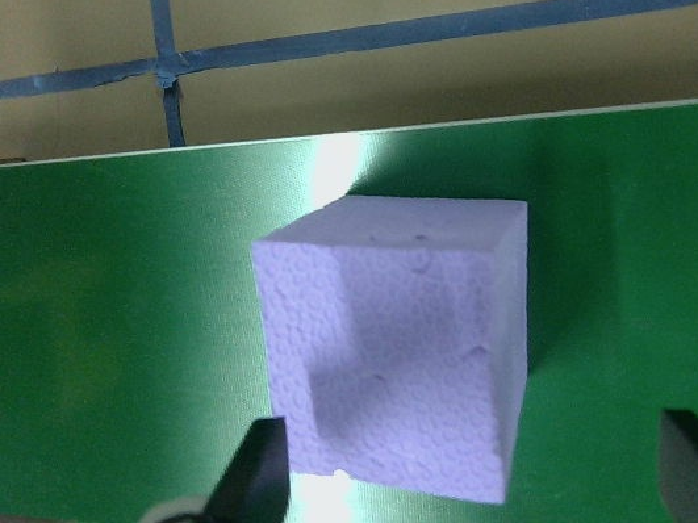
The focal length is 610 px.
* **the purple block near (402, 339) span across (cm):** 7.4
